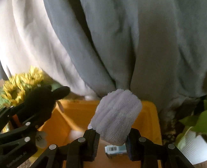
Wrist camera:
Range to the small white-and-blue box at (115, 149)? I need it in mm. It's roughly 193 millimeters from the lens.
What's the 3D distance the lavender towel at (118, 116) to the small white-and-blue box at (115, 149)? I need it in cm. It comes to 16.4 centimeters.
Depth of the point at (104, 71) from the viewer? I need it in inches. About 9.8 inches.
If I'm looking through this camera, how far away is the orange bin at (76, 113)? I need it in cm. 26.3 centimeters from the camera.
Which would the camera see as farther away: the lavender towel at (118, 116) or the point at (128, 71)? The point at (128, 71), I'd say.
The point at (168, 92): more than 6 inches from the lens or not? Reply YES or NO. YES.
